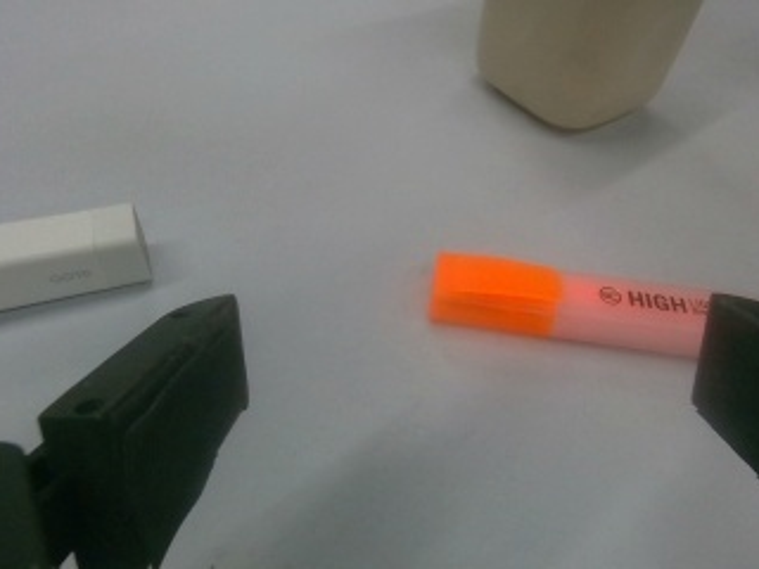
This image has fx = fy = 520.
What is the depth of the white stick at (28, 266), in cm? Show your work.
Actual size ≈ 2.4 cm
Opposite edges: (21, 221), (35, 301)
Apparent size = √((35 - 21)² + (301 - 221)²) = 81 px
Depth = focal length × actual size / apparent size = 520 × 2.4 / 81 = 15.4 cm
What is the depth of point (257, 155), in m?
0.22
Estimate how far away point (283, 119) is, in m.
0.24
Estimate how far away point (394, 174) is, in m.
0.22
